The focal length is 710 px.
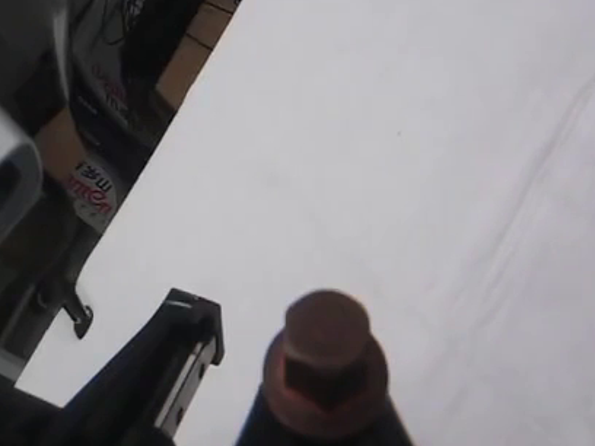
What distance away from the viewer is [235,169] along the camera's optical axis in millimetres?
574

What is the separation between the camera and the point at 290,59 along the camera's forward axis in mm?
586

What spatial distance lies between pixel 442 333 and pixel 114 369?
0.260 m

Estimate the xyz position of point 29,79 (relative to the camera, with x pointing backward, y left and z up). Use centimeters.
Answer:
(-186.7, 66.8, 35.9)

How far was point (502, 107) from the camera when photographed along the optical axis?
0.447 metres

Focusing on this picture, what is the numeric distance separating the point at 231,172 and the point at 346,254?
145mm

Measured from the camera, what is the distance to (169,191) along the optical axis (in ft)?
2.004

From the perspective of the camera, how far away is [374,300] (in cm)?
44.5

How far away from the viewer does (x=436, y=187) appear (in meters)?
0.453

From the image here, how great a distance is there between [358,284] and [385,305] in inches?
1.06

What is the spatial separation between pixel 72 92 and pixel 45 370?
4.164 feet

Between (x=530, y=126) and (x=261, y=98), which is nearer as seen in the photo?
(x=530, y=126)

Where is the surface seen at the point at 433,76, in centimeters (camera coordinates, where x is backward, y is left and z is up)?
(-49.0, -9.2, 9.9)

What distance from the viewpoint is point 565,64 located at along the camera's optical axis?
17.03 inches

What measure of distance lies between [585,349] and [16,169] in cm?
29.5

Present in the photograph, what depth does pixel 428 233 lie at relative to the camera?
441 millimetres

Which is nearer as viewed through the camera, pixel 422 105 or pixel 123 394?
pixel 123 394

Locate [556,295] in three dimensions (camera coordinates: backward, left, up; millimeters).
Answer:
(-376, -134, -38)

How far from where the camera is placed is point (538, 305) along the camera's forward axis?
379 mm

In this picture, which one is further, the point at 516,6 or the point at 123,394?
the point at 516,6

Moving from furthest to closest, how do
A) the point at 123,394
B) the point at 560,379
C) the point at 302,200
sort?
the point at 302,200 > the point at 560,379 > the point at 123,394

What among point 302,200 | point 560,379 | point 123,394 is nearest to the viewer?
point 123,394

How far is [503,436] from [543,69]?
220 millimetres
